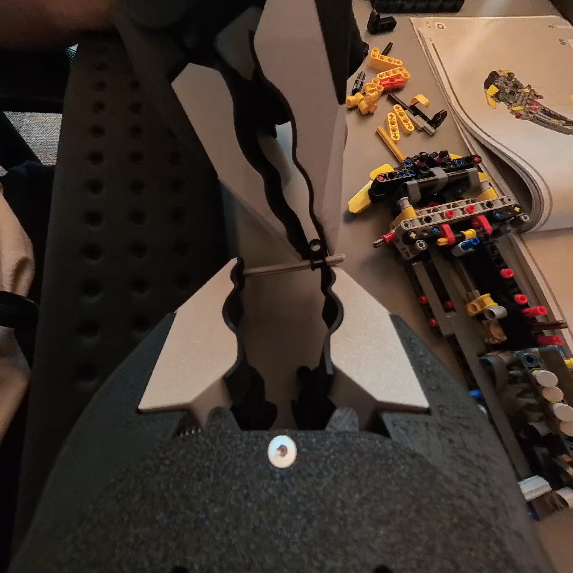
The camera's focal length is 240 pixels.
How far away does the grey axle at pixel (279, 267) sit from the point where this was shot? No need to be exact. Reply in plain English. -> It's roughly 128mm from the lens.
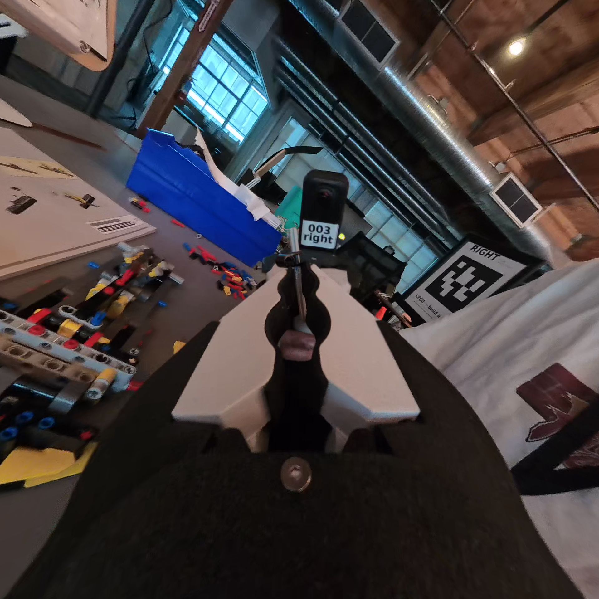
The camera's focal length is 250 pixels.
How far away does the grey axle at pixel (296, 275) sit from the point where this was shot? No need to be exact. Reply in plain English. -> It's roughly 129mm from the lens.
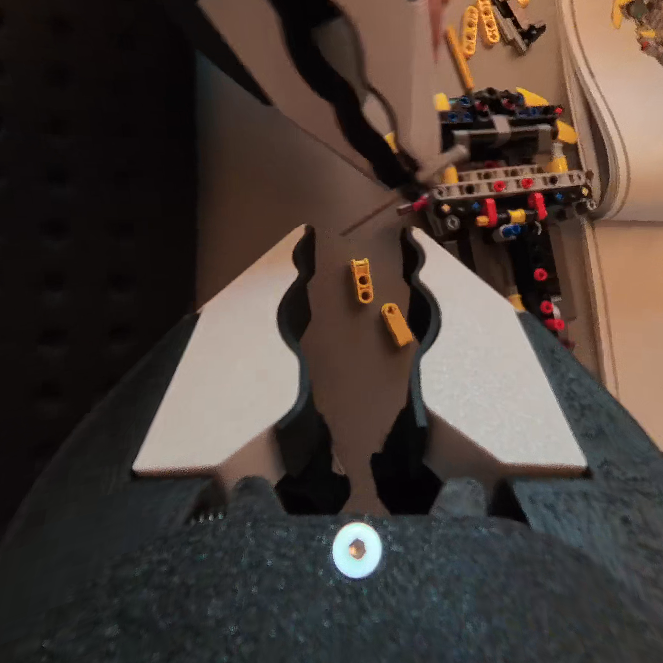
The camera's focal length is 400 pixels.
How far away does the half-built model at pixel (502, 167) sit from the point where this was shot? No need to be exact. Reply in plain English. -> It's roughly 208mm from the lens.
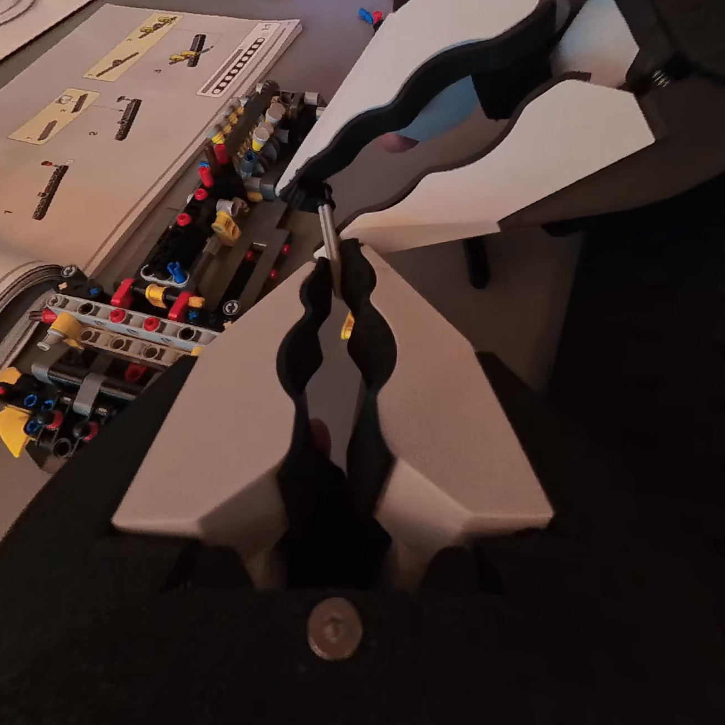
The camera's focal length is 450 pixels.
How far away does the chassis at pixel (177, 279) sit from the point where this was shot? No need to be exact. Reply in plain English. -> It's roughly 180mm from the lens.
